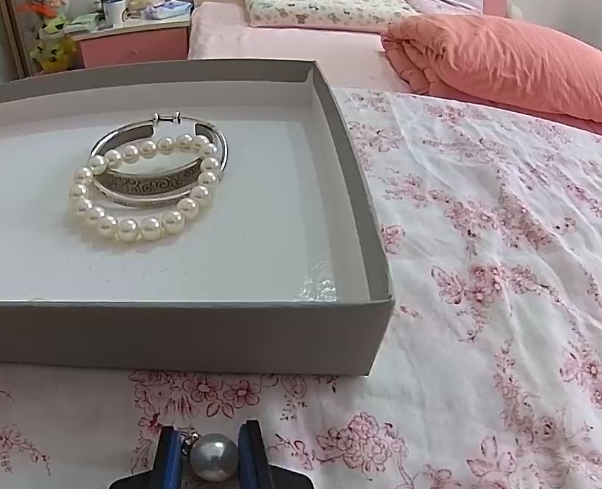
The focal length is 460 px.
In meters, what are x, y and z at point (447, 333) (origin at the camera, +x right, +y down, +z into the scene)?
(0.055, 0.031, 0.162)

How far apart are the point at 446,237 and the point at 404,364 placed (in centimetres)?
7.9

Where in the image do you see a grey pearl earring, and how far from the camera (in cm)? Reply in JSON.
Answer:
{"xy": [215, 456], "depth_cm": 11.0}

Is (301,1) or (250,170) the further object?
(301,1)

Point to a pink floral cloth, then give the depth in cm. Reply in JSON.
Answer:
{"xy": [544, 364], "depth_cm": 15.5}

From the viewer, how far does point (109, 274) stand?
0.168m

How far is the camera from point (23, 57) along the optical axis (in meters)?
1.812

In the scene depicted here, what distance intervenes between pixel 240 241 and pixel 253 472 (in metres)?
0.113

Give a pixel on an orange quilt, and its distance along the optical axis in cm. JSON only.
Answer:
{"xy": [521, 69], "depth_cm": 95.2}

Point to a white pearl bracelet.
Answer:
[145,195]

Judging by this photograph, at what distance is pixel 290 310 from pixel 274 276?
0.187 ft

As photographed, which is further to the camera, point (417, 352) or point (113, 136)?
point (113, 136)

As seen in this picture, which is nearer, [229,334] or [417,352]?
[229,334]

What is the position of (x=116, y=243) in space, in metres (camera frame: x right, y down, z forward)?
(-0.077, -0.002, 0.182)

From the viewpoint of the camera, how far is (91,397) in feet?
0.416

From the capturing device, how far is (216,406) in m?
0.130

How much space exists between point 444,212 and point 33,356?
0.192 metres

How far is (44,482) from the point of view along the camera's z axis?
0.336 ft

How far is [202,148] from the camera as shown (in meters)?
0.217

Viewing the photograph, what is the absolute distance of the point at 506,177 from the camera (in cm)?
25.5

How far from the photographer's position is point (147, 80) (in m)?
0.274
